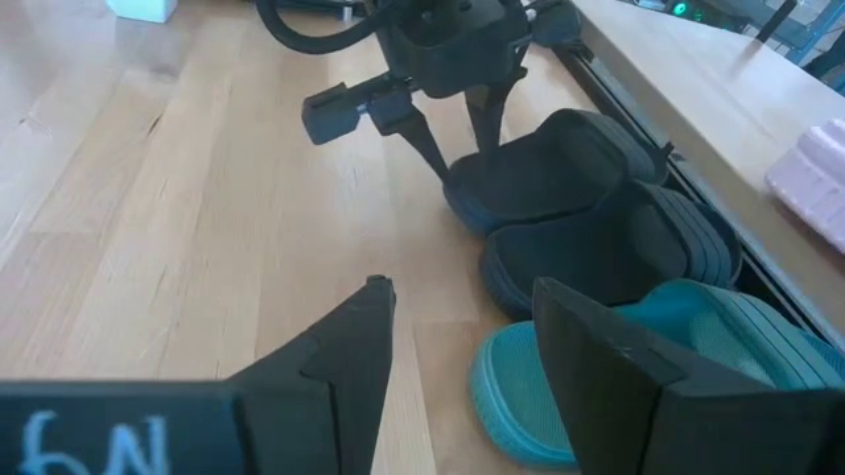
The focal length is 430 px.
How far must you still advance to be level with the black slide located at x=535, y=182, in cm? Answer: 24.2 centimetres
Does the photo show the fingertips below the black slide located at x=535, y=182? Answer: Yes
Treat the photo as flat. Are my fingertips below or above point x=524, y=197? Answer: Below
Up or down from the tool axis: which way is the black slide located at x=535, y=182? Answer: Down
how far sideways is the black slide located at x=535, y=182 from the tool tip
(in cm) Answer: Right 7.9 centimetres
